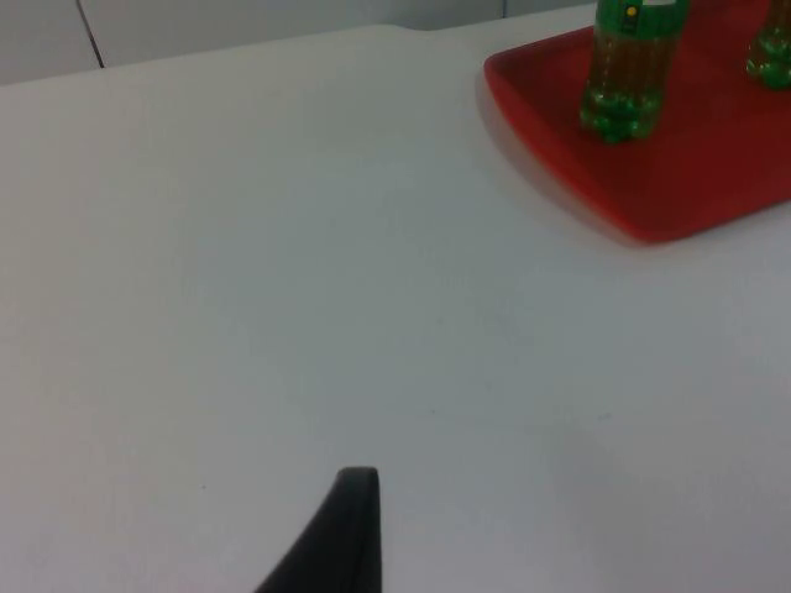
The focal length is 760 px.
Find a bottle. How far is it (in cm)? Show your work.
Location: (635, 31)
Edges: (592, 62), (666, 74)
Size in the image = √((666 − 592)² + (74 − 62)²) = 75 px
True size ≈ 5.5 cm
Distance = focal length × true size ÷ size in the image = 760 × 5.5 ÷ 75 = 55.7 cm
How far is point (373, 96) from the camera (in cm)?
67.3
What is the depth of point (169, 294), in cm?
52.3
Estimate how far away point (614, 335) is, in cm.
49.3
